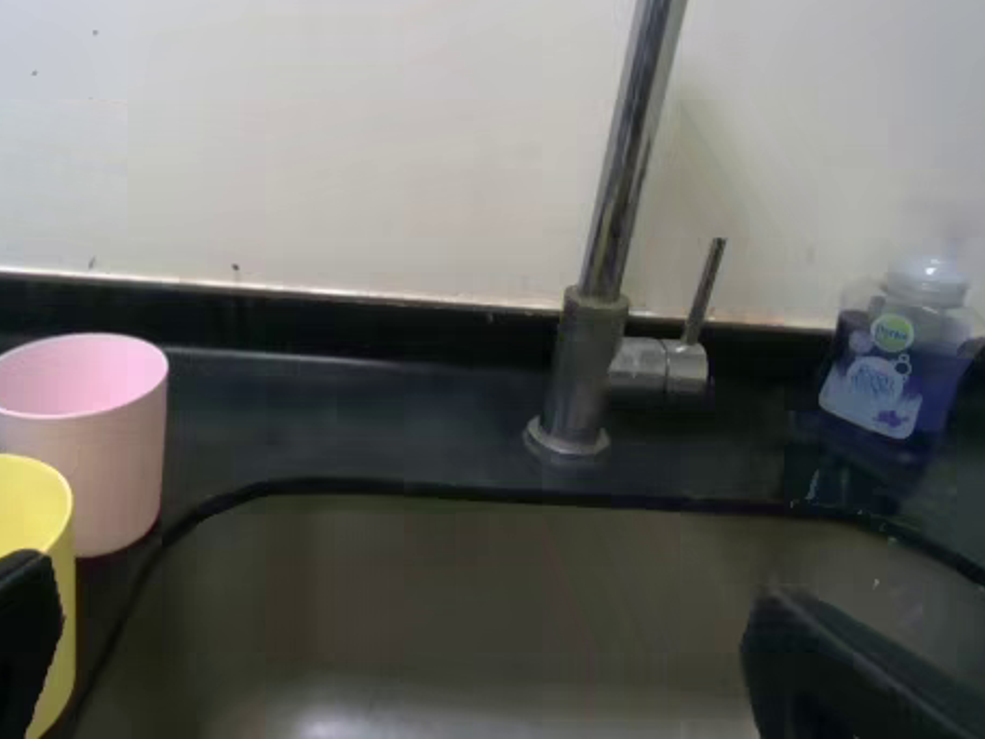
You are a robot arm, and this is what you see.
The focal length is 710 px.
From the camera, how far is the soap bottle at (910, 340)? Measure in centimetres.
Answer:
around 42.3cm
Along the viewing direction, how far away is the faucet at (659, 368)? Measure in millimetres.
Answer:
around 407mm
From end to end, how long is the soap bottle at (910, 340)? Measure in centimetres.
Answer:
around 12.6cm
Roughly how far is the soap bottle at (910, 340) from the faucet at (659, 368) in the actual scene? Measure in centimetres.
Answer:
around 16.0cm
